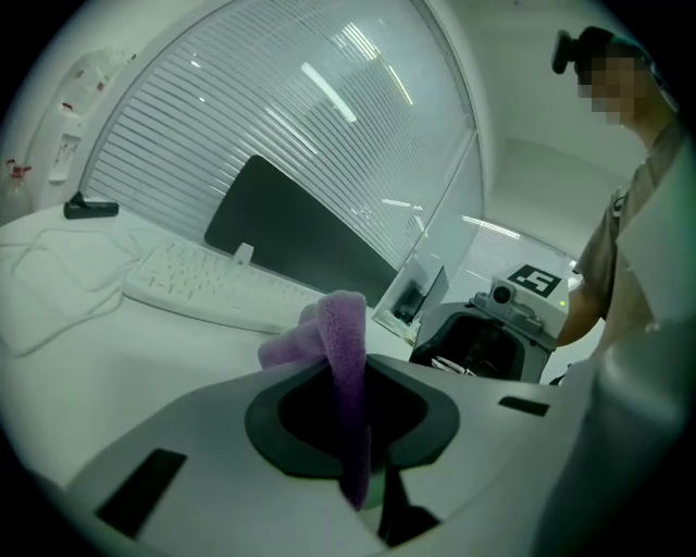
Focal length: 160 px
What's the straight distance from the surface at x=233, y=162 over to the purple cloth @ x=345, y=335?
Somewhere around 46.4cm.
Between the surface at x=325, y=239 and the surface at x=350, y=337, what's closest to the camera?
The surface at x=350, y=337, I think.
Distance of the purple cloth @ x=345, y=335 from the lens?
Its depth is about 8.7cm.
Could you figure out which of the surface at x=233, y=162 and the surface at x=484, y=190 is farther away?
The surface at x=484, y=190 lies farther out.
how far away is the surface at x=361, y=141 from the surface at x=350, y=337
approx 62.7cm
